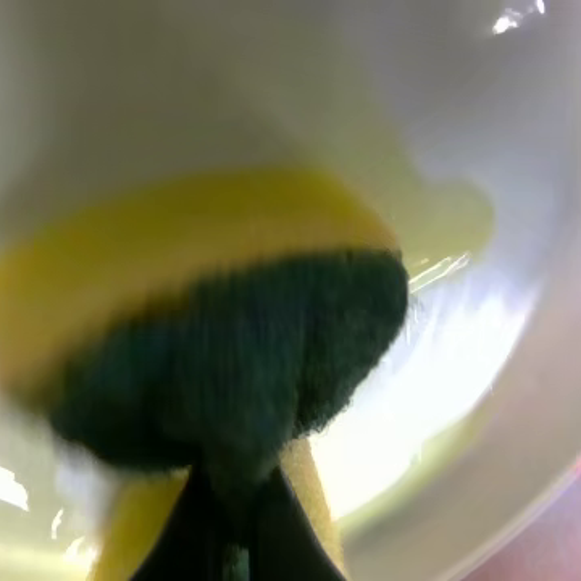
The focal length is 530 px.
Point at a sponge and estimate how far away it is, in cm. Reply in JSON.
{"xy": [192, 315], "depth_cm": 8.0}
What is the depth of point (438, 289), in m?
0.106
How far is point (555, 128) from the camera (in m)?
0.095
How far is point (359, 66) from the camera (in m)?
0.078
